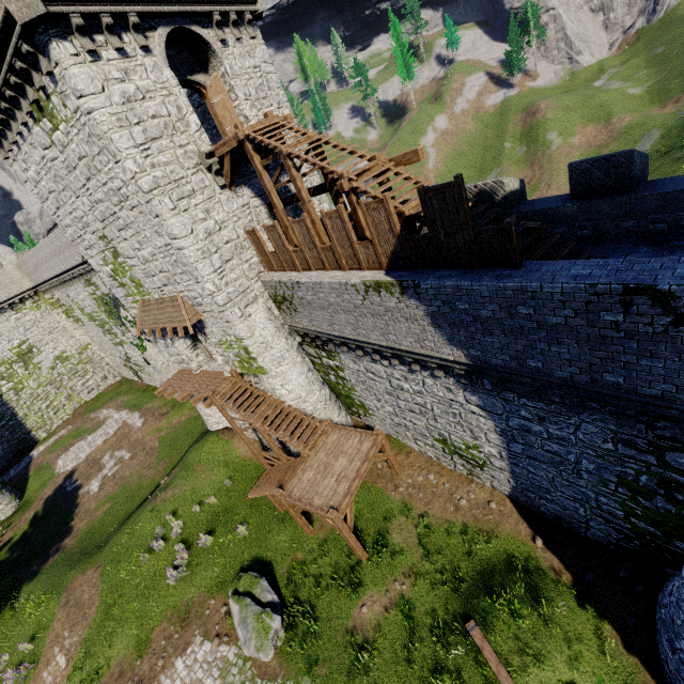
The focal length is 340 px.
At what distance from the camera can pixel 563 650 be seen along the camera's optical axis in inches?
382

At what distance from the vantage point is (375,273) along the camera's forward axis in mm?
10781

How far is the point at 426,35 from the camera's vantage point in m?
74.2

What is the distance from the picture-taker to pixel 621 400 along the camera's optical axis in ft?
23.6

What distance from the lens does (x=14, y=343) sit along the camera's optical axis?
3509cm

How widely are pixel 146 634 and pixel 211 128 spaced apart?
25352 mm

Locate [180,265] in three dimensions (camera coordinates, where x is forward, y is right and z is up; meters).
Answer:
(14.52, -6.87, 3.24)

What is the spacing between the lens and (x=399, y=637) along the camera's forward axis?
11.7 m

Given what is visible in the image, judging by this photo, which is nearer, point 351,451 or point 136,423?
point 351,451

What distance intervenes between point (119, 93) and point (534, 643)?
71.5ft

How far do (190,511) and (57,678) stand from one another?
25.5 ft

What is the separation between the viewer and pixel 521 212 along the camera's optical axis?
398 inches

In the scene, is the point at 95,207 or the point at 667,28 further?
the point at 667,28

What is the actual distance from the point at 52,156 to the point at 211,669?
70.5 feet

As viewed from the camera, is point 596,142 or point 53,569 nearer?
point 53,569

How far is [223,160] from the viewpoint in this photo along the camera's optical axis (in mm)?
14656

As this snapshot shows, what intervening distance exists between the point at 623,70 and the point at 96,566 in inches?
3530

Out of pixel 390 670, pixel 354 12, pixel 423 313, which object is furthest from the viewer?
pixel 354 12

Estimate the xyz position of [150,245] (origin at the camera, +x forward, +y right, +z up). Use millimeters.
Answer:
(14695, -8243, 4156)

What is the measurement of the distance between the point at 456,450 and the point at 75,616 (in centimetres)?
1993

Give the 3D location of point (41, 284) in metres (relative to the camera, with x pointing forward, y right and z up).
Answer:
(34.66, -30.49, 5.79)

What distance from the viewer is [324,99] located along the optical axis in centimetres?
7475

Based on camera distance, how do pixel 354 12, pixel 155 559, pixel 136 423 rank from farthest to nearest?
1. pixel 354 12
2. pixel 136 423
3. pixel 155 559
